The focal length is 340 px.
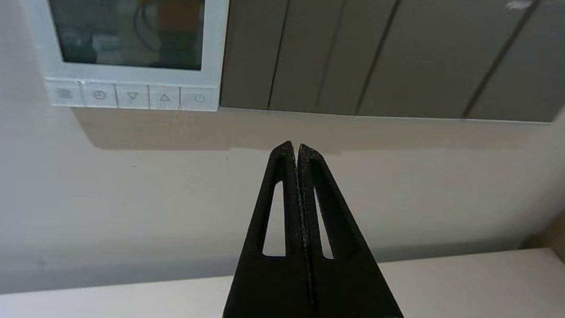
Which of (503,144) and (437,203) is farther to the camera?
(437,203)

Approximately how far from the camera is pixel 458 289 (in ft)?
1.143

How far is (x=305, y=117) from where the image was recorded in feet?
0.756

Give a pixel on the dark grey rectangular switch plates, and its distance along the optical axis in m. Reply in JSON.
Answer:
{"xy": [403, 51], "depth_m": 0.195}

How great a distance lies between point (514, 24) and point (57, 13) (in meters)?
0.238

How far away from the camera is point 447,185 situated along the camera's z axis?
323mm

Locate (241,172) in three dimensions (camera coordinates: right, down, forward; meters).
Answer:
(-0.031, 0.010, 0.255)

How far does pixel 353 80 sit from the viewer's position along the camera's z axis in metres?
0.200

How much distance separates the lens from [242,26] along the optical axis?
0.167 metres

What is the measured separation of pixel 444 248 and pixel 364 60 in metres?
0.313

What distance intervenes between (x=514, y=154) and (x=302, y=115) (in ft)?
0.691

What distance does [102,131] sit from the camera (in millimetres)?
205

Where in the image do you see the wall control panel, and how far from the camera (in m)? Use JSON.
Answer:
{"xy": [131, 41], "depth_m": 0.157}

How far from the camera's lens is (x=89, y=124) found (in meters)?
0.199

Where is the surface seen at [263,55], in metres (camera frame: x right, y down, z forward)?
(-0.010, -0.054, 0.178)

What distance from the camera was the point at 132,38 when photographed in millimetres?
156

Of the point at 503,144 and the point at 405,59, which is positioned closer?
the point at 405,59

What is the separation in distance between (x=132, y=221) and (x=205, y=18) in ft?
0.597

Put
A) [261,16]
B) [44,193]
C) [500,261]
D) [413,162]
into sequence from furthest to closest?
1. [500,261]
2. [413,162]
3. [44,193]
4. [261,16]
